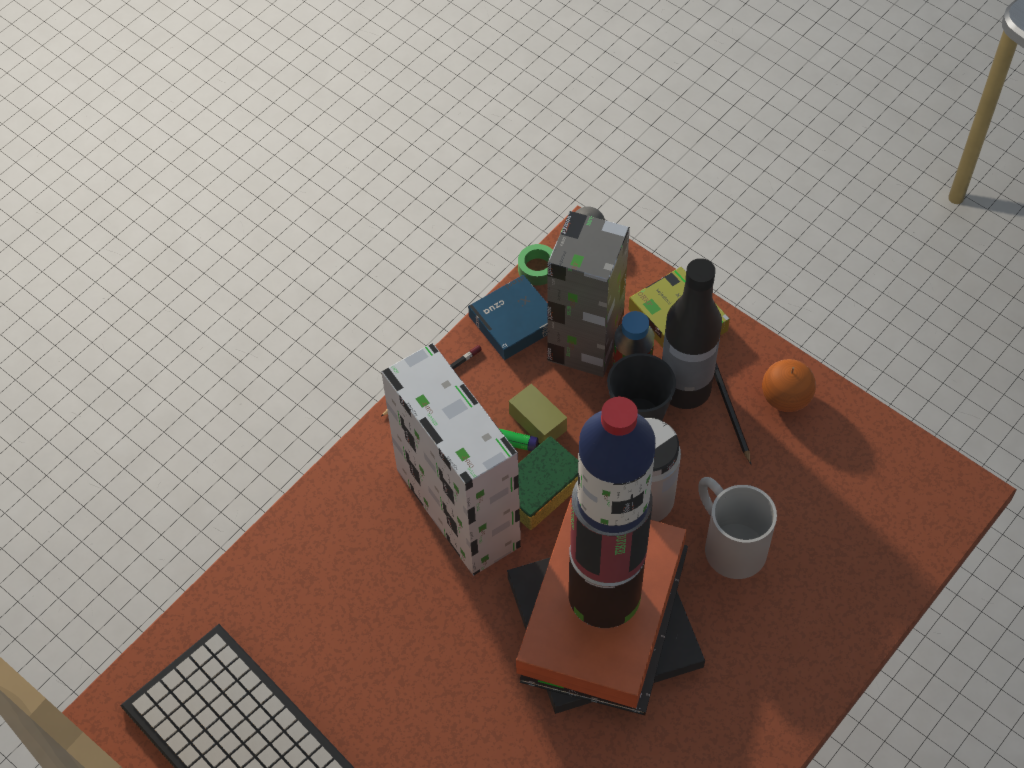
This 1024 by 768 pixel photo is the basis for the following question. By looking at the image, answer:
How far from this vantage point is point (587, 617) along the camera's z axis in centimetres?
168.0

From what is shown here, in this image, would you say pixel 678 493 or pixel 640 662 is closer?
pixel 640 662

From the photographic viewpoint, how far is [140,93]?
318.6 centimetres

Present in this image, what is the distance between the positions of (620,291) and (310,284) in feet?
3.883

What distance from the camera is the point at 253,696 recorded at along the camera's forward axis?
5.644ft

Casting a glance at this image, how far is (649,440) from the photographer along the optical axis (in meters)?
1.419

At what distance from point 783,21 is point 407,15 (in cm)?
73.3

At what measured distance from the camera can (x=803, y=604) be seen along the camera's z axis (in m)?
1.778

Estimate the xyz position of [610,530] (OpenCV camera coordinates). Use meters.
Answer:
(0.089, 0.132, 1.503)

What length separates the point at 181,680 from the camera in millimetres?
1728

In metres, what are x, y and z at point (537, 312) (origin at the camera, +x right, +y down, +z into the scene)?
(0.030, -0.083, 1.950)

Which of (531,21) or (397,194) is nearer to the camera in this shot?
(397,194)

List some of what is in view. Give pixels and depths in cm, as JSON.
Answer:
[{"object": "bottle", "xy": [615, 467], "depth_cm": 141.0}, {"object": "mug", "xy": [739, 521], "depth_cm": 181.8}]

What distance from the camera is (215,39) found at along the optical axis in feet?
10.678

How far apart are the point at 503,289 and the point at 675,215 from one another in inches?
43.46

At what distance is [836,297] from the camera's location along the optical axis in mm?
2912

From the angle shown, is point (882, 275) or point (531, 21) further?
point (531, 21)

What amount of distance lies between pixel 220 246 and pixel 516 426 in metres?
1.251
